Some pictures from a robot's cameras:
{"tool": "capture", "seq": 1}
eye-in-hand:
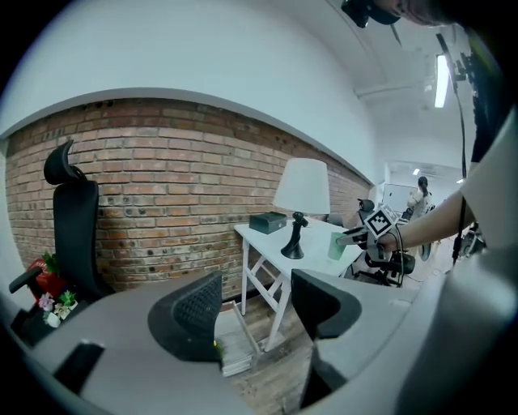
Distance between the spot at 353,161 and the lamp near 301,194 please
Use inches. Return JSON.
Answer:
{"result_in": 63.7}
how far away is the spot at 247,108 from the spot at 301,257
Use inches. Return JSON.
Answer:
{"result_in": 31.1}
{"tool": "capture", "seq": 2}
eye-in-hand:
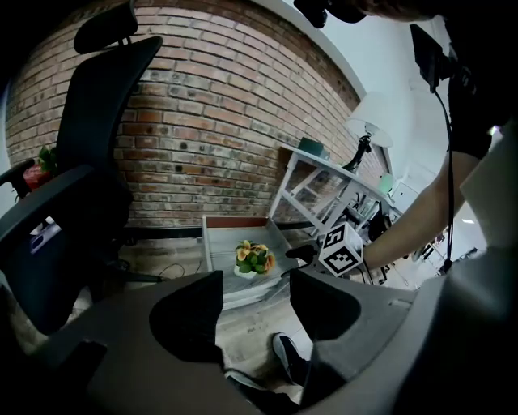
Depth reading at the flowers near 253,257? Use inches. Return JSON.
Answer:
{"result_in": 11.7}
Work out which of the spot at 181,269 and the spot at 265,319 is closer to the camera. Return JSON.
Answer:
{"result": "spot at 265,319"}
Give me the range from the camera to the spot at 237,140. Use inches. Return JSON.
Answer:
{"result_in": 23.4}
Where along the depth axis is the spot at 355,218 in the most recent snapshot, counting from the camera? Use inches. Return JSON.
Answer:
{"result_in": 47.1}
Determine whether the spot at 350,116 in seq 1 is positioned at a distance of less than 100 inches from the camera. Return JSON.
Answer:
{"result": true}
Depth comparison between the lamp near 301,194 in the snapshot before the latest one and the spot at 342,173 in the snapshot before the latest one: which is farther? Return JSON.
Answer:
{"result": "spot at 342,173 in the snapshot before the latest one"}
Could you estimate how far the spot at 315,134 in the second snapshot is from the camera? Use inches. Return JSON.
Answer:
{"result_in": 30.2}
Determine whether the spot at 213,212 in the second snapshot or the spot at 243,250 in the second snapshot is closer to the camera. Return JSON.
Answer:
{"result": "spot at 243,250 in the second snapshot"}
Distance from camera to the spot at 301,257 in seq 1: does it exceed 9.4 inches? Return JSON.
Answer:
{"result": true}
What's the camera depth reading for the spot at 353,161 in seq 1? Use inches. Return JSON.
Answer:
{"result_in": 53.7}
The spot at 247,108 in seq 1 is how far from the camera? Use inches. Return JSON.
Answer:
{"result_in": 22.1}
